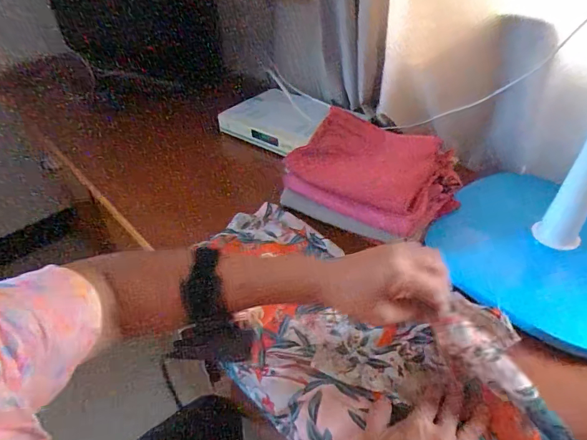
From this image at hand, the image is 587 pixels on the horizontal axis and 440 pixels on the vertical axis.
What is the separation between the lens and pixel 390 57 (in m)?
0.692

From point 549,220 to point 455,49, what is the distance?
325 mm

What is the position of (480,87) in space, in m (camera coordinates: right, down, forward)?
(0.331, -0.235, 0.696)

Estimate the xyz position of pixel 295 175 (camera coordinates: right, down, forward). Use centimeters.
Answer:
(0.4, -7.4, 65.4)

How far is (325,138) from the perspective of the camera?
0.657 meters

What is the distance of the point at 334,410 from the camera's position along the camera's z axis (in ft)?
1.335

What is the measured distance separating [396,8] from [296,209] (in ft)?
1.171

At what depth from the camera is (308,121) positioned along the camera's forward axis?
80.5 centimetres

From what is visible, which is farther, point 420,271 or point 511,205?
point 511,205

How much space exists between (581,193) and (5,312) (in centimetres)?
60.3

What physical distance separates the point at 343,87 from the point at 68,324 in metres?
0.769

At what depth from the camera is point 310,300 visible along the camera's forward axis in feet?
1.140

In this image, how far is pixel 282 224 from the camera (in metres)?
0.622

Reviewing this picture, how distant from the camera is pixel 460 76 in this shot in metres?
0.694

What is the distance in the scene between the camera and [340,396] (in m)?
0.416

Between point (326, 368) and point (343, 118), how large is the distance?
413 mm

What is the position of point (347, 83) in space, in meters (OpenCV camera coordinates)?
(0.122, -0.305, 0.885)

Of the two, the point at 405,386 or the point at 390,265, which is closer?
the point at 390,265

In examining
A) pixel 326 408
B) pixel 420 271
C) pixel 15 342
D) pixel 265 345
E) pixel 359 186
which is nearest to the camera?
pixel 15 342

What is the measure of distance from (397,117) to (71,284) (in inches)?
25.31

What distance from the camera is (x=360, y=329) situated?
0.479 metres

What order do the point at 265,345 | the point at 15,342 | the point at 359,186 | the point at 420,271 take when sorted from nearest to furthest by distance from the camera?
the point at 15,342 < the point at 420,271 < the point at 265,345 < the point at 359,186
